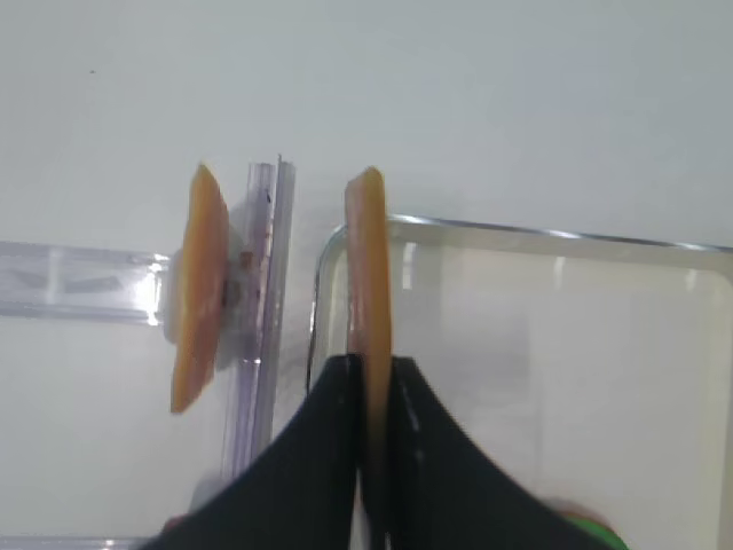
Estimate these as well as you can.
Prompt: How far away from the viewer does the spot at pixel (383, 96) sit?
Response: 29.2 cm

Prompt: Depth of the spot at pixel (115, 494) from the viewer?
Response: 26.3 cm

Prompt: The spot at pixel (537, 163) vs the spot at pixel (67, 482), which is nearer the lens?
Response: the spot at pixel (67, 482)

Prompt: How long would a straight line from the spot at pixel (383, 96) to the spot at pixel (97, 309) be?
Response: 17.5 cm

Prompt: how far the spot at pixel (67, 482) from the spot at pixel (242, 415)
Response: 8.3 cm

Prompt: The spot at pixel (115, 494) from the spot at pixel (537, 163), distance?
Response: 26.6 cm

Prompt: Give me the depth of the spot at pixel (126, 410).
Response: 26.6 cm

